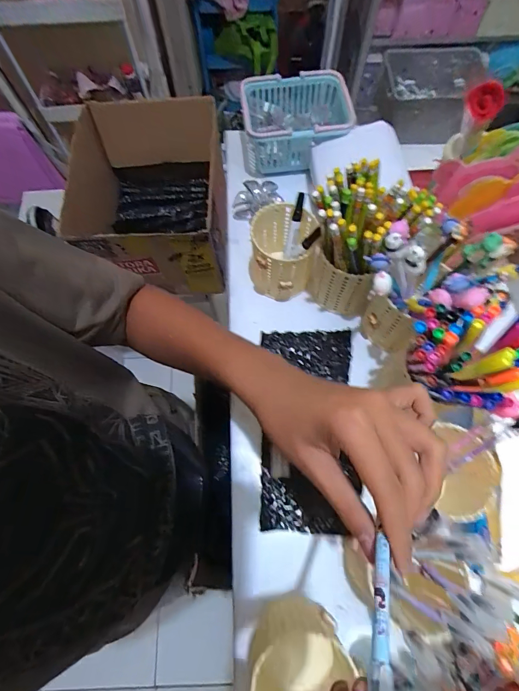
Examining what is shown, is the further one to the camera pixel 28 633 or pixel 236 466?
pixel 236 466

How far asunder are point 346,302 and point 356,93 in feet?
4.179

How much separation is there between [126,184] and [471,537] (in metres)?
1.073

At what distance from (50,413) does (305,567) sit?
0.307m

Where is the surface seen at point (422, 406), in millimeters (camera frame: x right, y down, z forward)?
(117, 44, 255)

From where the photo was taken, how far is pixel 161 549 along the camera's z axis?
433mm

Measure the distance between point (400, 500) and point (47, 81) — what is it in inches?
54.53

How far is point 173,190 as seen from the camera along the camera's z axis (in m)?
0.980

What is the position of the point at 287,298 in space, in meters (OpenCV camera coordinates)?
(0.040, -0.067, 0.506)

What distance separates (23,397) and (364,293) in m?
0.369

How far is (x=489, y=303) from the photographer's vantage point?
1.035 feet

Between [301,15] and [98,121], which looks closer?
[98,121]

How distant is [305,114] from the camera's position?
1.905ft

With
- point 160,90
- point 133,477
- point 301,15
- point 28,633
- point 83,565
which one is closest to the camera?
point 28,633

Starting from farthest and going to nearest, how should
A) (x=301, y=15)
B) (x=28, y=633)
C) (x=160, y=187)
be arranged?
(x=301, y=15) > (x=160, y=187) > (x=28, y=633)

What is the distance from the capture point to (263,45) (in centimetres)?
155.1

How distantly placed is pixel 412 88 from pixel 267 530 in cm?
65.5

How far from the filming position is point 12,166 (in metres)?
1.072

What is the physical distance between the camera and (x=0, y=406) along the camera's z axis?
0.275 meters

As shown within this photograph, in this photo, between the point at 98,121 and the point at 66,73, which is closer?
the point at 98,121

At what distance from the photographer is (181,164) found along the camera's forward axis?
0.926m

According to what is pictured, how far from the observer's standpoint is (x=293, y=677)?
35.1 cm

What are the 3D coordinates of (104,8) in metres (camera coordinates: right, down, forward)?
(-0.321, -0.697, 0.731)
